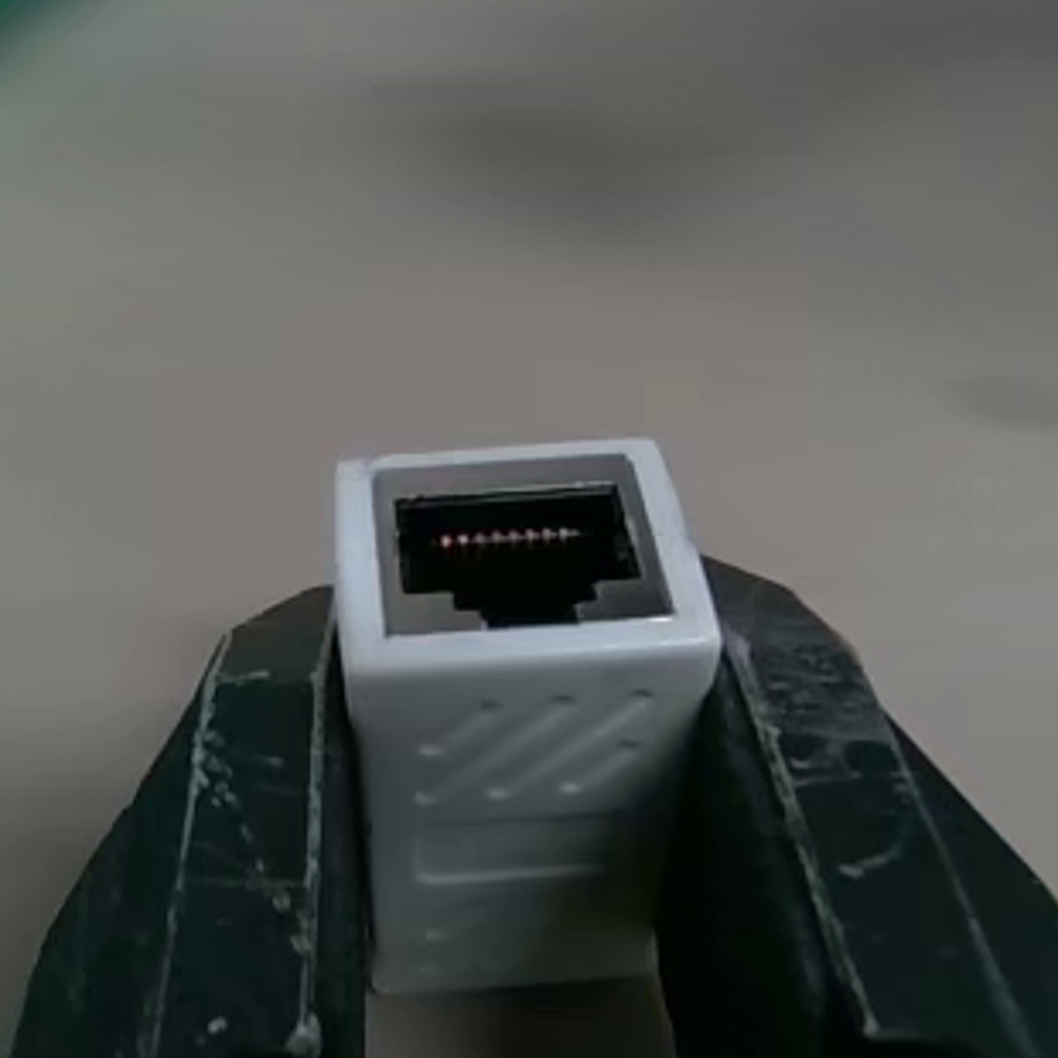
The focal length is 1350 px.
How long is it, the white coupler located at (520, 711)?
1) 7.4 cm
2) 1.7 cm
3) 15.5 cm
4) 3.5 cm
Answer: 4
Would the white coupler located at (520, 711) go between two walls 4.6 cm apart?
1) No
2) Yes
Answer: 2
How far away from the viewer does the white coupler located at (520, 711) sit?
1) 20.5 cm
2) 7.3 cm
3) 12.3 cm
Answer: 2
